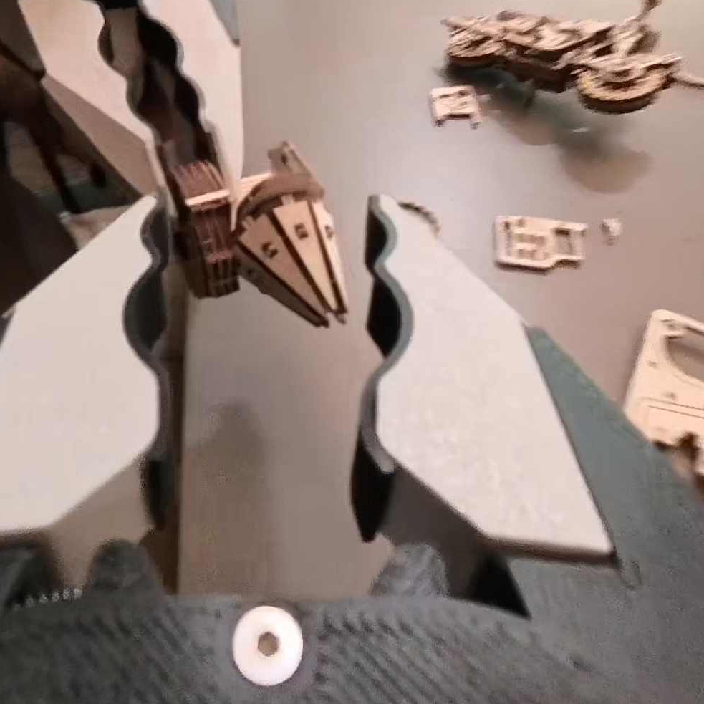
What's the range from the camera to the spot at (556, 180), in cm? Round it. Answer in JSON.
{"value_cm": 29}
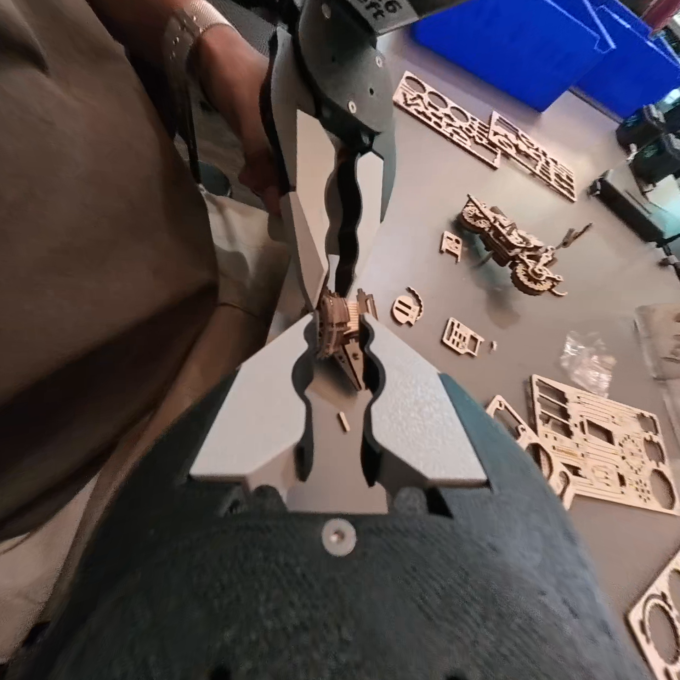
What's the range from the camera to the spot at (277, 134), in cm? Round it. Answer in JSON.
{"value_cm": 14}
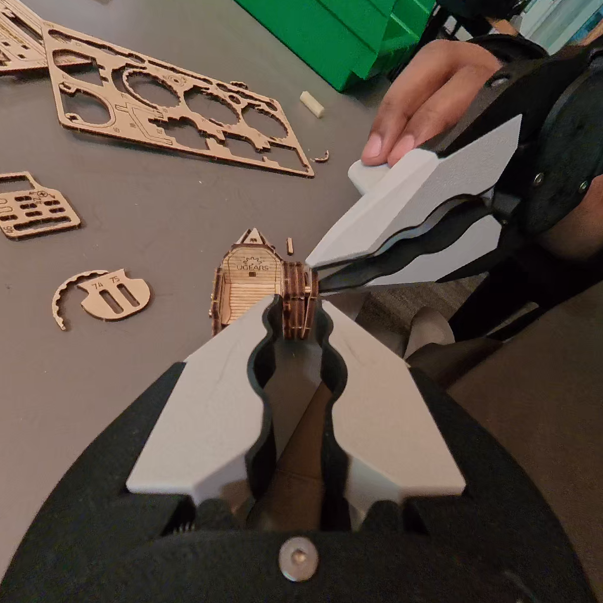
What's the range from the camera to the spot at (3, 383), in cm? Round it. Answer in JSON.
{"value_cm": 11}
